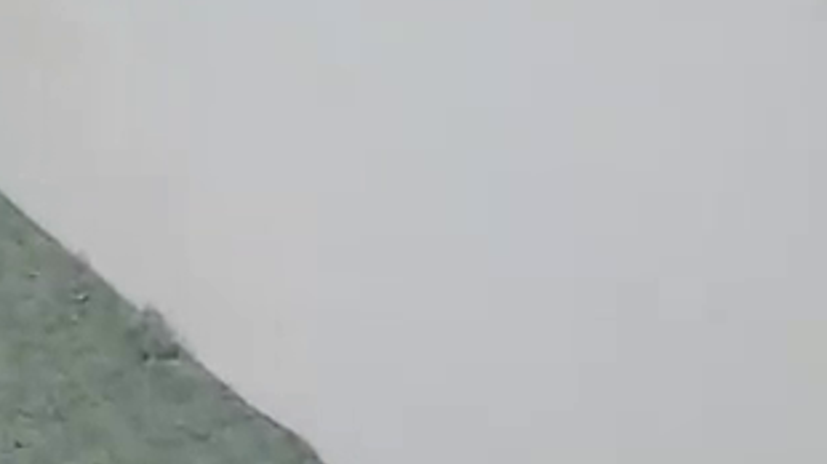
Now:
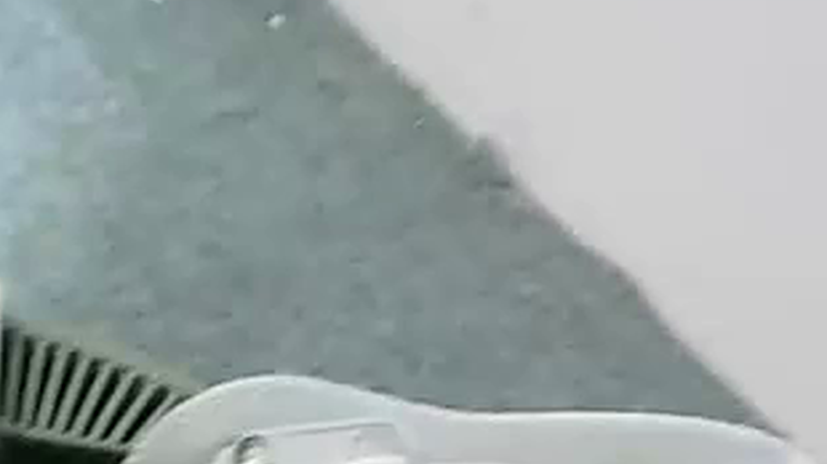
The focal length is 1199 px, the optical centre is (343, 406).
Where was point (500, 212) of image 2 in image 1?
[167, 383]
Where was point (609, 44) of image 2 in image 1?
[260, 216]
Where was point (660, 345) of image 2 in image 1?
out of view
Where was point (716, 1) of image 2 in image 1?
[354, 176]
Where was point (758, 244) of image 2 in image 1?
[418, 403]
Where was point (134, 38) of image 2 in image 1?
out of view
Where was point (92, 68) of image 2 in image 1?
out of view
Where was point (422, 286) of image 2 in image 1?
out of view
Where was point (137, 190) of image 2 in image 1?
out of view
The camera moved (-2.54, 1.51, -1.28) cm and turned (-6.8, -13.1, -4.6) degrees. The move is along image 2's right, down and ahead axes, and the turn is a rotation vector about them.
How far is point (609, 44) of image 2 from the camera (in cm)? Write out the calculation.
Match in image 1: (260, 216)
Lens distortion: small
Without the rotation = (260, 216) rotated by (6.8, 13.1, 4.6) degrees = (560, 68)
Disparity in x = 560 − 609 = -49 px
Pixels from centre = 560 − 343 = 217 px
Depth = (focal length × move right − pixels from centre × move ahead) ÷ disparity = (1199 × (-2.54) − 217 × (-1.28)) ÷ (-49) = (-3045.46 − (-277.76)) ÷ (-49) = -2767.7 ÷ (-49) = 56.5 cm
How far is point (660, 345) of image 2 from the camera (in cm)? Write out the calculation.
Match in image 1: out of view, so can't triangulate
Estimated depth ≈ 56.8 cm
